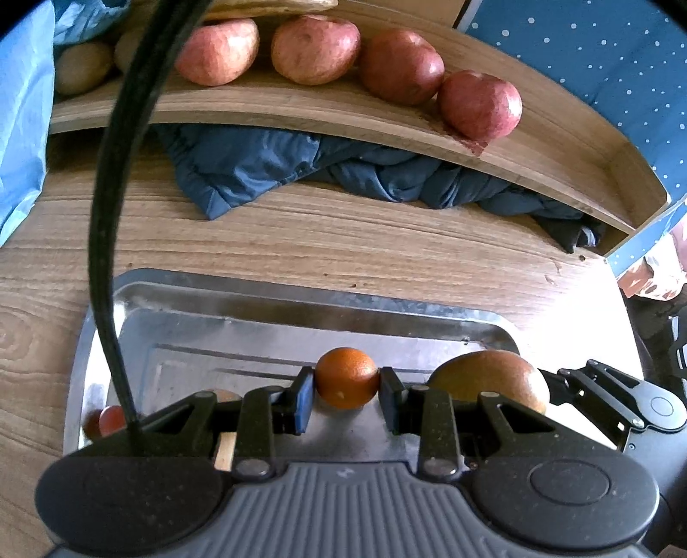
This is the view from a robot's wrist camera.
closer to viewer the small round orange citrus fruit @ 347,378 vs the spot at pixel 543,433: the spot at pixel 543,433
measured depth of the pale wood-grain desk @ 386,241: 24.5 cm
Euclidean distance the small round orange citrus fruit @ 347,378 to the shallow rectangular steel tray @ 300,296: 7.0 cm
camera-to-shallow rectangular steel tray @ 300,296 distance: 19.0 cm
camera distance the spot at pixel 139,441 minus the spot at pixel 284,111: -12.9 cm
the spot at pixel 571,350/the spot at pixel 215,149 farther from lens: the spot at pixel 571,350
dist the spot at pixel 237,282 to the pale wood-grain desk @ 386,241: 12.0 cm
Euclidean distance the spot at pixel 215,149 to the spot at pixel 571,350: 35.3 cm
